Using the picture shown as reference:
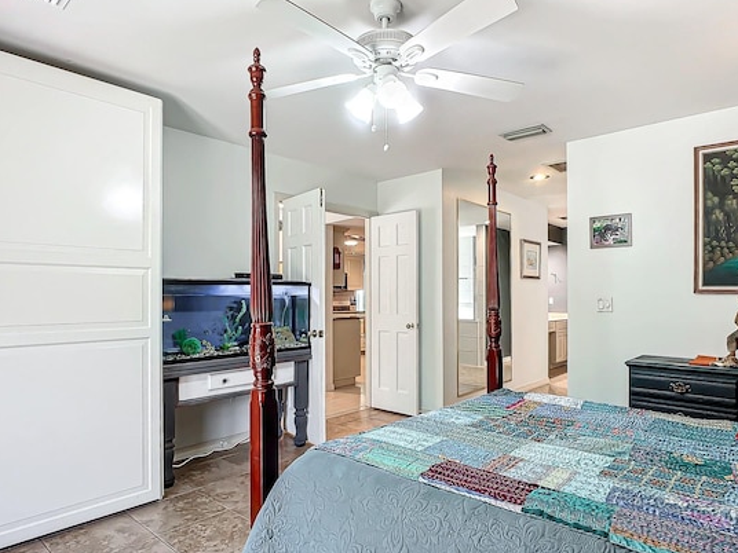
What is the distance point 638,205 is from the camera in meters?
3.46

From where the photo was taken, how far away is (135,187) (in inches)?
109

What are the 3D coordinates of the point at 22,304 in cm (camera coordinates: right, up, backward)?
(-167, -14, -235)

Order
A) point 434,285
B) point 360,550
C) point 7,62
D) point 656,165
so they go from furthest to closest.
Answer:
point 434,285
point 656,165
point 7,62
point 360,550

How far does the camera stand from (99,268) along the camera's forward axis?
261 centimetres

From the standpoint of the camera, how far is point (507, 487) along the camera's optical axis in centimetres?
128

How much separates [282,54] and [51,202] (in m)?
1.38

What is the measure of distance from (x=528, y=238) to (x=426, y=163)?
7.10 ft

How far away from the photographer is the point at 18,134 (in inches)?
93.2

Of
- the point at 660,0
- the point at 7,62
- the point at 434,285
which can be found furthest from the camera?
the point at 434,285

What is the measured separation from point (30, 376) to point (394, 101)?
217 cm

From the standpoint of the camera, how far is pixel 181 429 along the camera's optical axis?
3.56 meters

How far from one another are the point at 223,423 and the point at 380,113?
2.61 m

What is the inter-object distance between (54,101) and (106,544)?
2.22 meters

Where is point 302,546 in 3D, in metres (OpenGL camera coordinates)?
(-0.20, -0.79, -1.40)

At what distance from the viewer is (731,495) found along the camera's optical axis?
121cm

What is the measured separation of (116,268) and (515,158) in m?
3.25

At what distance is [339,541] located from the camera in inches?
52.1

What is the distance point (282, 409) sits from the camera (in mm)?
4136

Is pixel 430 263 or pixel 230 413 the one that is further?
pixel 430 263

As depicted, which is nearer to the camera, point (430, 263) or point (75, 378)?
point (75, 378)

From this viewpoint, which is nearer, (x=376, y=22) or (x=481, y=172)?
(x=376, y=22)

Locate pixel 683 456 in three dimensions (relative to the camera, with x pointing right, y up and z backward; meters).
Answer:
(1.00, -0.57, -1.52)
